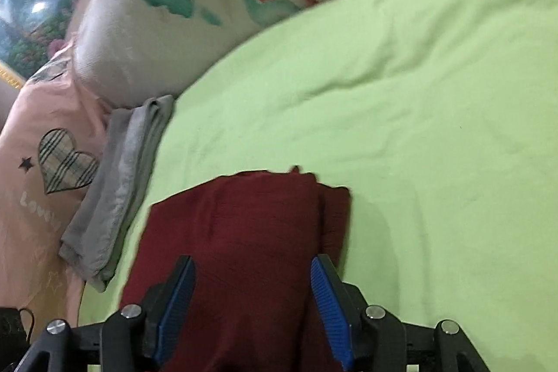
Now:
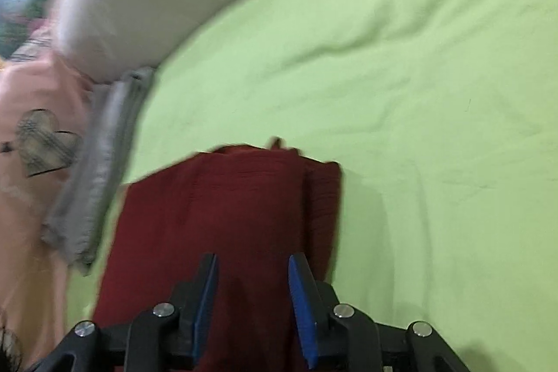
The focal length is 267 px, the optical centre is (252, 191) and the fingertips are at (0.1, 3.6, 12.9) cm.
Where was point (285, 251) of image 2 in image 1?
[300, 261]
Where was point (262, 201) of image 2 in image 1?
[284, 219]
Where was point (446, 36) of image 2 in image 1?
[443, 68]
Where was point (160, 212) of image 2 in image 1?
[189, 230]
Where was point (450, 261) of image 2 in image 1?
[446, 266]
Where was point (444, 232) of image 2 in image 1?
[440, 242]
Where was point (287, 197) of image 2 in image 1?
[303, 214]
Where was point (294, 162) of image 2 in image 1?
[310, 183]
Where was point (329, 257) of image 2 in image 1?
[338, 268]
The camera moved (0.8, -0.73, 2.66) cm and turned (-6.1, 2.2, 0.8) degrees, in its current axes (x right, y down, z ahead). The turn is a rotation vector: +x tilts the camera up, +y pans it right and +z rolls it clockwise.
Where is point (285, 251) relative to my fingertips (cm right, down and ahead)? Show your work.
Same point in image 1: (300, 261)
Lens distortion: too large to triangulate
Estimated depth ≈ 14.9 cm
Right of the camera = (x - centre x) × depth / focal length = (285 - 252) × 14.9 / 267 = 1.8 cm
Down from the camera = (y - centre y) × depth / focal length = (251 - 191) × 14.9 / 267 = 3.3 cm
From the fingertips = (right, down, depth) - fingertips = (1.8, 3.3, 14.9) - (0.1, 3.6, 12.9) = (1.7, -0.3, 2.0) cm
If I closed now, would that point be between the fingertips? no
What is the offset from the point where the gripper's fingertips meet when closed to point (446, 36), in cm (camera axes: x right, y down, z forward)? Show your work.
Same point in image 1: (443, 68)
Lens distortion: too large to triangulate
Estimated depth ≈ 15.3 cm
Right of the camera ≈ 16.7 cm
Down from the camera ≈ -13.3 cm
From the fingertips = (right, down, depth) - fingertips = (16.7, -13.3, 15.3) - (0.1, 3.6, 12.9) = (16.6, -16.9, 2.4) cm
If I closed now, would that point be between the fingertips? no
